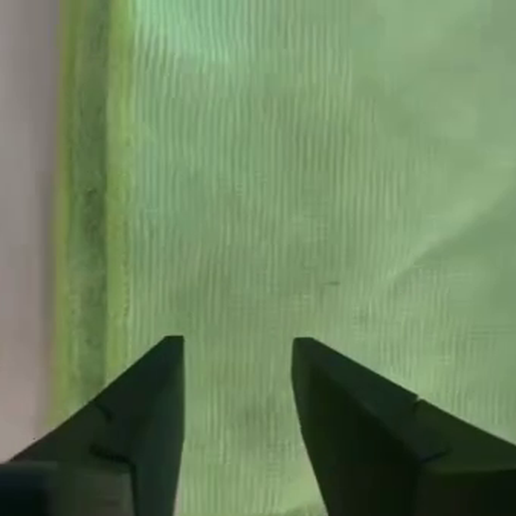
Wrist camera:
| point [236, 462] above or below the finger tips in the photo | Below |
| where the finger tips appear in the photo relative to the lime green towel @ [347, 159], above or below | Below |
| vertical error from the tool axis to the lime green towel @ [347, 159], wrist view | 1.5 inches up |
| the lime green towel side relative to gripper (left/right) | Right |
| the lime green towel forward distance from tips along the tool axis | 1.8 inches |
